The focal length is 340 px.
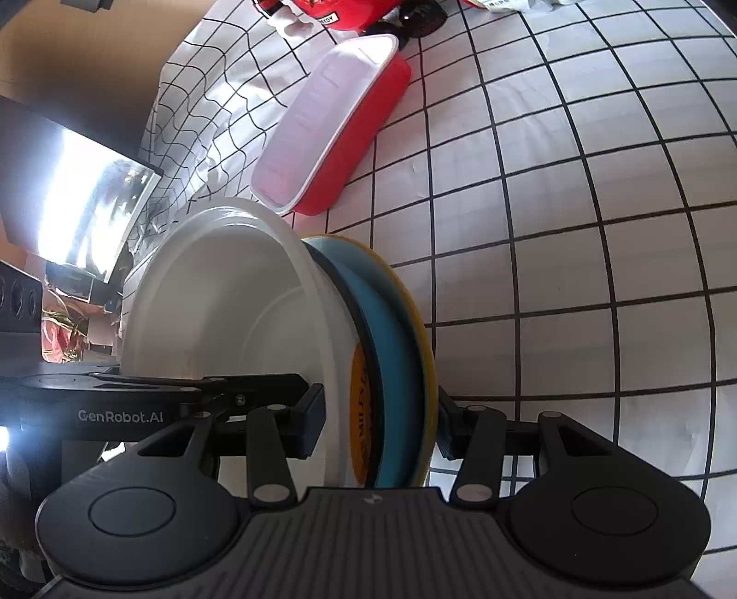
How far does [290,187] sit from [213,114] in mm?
243

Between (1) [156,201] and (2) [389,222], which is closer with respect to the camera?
(2) [389,222]

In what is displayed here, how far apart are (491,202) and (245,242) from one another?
12.9 cm

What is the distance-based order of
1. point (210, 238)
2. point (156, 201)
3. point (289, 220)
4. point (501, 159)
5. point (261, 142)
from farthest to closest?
point (156, 201)
point (261, 142)
point (289, 220)
point (501, 159)
point (210, 238)

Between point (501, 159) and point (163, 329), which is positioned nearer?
point (163, 329)

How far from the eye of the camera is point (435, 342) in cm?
18.4

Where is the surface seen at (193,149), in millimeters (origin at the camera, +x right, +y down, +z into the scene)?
(-299, -270, 467)

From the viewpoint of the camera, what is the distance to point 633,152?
0.122 m

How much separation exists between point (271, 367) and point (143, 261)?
0.577 metres

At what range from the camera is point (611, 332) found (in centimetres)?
12.4

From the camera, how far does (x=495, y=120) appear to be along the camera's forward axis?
179mm

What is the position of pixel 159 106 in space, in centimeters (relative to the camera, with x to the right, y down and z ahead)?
(-32.7, -31.4, 38.0)

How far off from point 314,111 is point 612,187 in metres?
0.276

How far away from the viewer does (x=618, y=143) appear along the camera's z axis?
5.02 inches

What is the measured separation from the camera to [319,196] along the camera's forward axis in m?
0.244

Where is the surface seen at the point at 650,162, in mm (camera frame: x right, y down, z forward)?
(135, -73, 116)

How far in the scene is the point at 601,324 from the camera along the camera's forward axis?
0.419 feet

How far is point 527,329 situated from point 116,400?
0.175 meters

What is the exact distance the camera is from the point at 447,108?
0.671ft

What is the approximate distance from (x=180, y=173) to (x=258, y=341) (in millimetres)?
553

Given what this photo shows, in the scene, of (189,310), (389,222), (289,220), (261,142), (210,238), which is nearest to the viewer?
(210,238)

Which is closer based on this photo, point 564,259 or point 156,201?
point 564,259

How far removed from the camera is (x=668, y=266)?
0.356 ft
